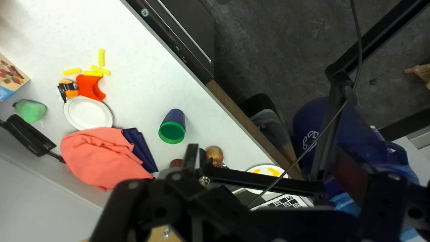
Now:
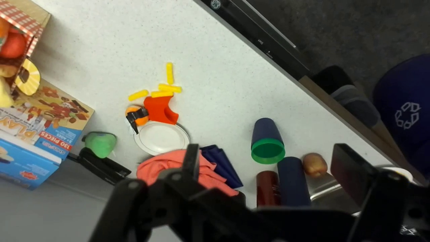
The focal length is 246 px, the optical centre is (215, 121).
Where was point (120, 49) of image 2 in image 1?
[62, 30]
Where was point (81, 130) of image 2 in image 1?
[13, 91]
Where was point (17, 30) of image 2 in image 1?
out of view
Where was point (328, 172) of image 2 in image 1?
[227, 164]
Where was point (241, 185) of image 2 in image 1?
[156, 169]
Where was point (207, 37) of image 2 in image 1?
[133, 34]
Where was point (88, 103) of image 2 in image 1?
[25, 71]
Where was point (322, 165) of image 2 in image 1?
[218, 155]
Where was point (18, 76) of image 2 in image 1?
out of view
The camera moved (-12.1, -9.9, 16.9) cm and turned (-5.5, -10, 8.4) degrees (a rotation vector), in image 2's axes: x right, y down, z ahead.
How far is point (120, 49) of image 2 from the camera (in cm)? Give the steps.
Same point in image 1: (62, 30)
Lens distortion: small
Without the rotation = (62, 30) rotated by (5.5, 10, -8.4) degrees = (100, 31)
Disparity in x = 100 - 120 = -20 px
Pixels from centre = 100 - 215 = -115 px
Depth = (focal length * move right - pixels from centre * move ahead) / disparity = (246 * (-12.1) - (-115) * 16.9) / (-20) = (-2976.6 - (-1943.5)) / (-20) = -1033.1 / (-20) = 51.7 cm
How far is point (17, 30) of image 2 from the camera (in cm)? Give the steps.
Same point in image 1: out of view, so can't triangulate
Estimated depth ≈ 44.3 cm
